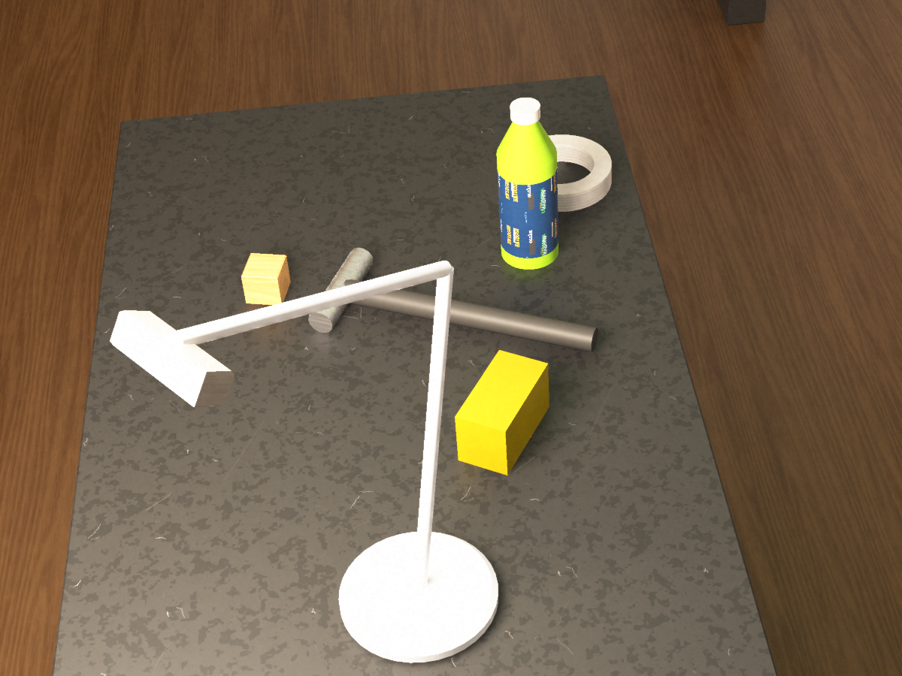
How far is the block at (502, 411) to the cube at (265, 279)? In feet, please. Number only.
1.1

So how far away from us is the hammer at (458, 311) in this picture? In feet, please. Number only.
5.3

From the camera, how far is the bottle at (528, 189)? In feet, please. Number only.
5.4

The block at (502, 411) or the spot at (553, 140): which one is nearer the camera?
block at (502, 411)

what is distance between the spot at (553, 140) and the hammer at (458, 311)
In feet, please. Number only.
1.0

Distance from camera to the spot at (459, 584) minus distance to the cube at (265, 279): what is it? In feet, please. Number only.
-1.0

